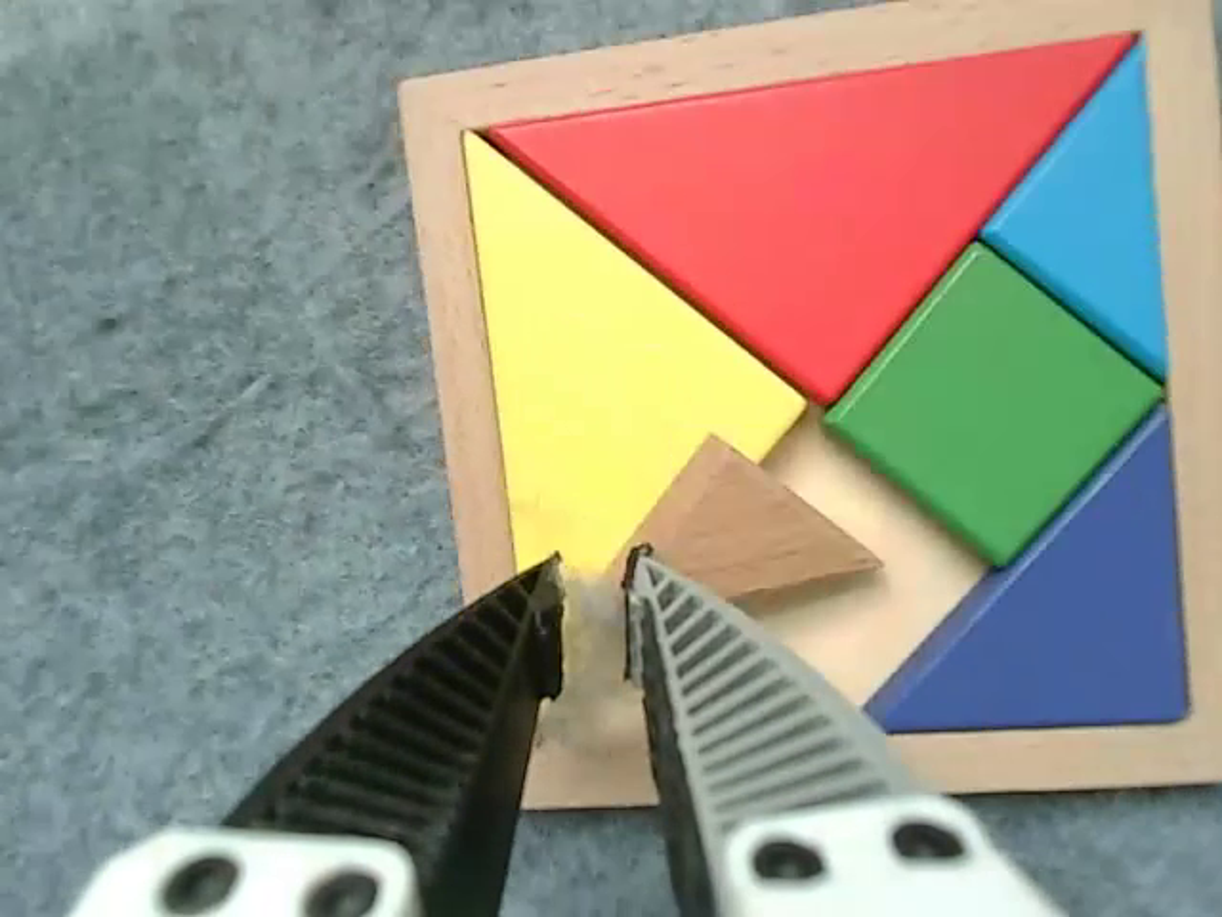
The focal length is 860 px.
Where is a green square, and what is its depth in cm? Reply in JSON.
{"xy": [991, 390], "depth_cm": 12.7}
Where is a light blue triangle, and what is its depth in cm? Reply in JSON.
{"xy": [1089, 213], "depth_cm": 12.4}
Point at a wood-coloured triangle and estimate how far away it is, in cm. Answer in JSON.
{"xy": [745, 537], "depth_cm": 13.3}
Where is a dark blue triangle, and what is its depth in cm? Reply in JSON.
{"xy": [1070, 631], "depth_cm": 12.9}
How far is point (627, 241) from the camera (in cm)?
13.3
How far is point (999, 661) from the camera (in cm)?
13.1
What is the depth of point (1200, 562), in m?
0.127
